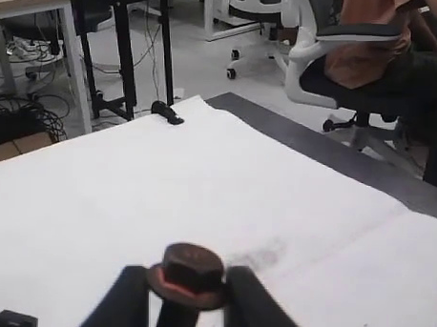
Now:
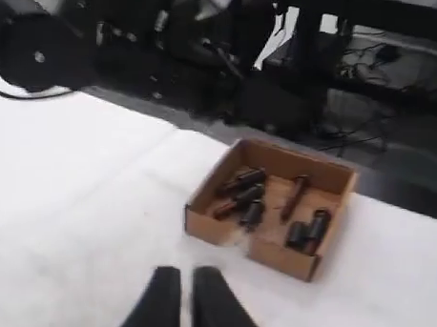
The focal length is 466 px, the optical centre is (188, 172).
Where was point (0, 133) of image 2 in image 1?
[192, 180]
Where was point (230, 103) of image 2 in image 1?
moved
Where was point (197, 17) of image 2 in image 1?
moved
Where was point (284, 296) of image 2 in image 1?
out of view
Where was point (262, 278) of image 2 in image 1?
out of view
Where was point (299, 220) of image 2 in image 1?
out of view
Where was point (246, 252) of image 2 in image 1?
out of view
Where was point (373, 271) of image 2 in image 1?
out of view
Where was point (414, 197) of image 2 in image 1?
out of view
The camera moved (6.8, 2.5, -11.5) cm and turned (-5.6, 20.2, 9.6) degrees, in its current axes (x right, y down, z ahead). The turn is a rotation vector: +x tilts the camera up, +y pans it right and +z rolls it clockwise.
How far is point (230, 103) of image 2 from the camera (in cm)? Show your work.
Same point in image 1: it moved, so can't triangulate
Depth by eye ≈ 40.4 cm
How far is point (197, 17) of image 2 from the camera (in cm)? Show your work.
Same point in image 1: it moved, so can't triangulate
Depth by eye ≈ 37.3 cm
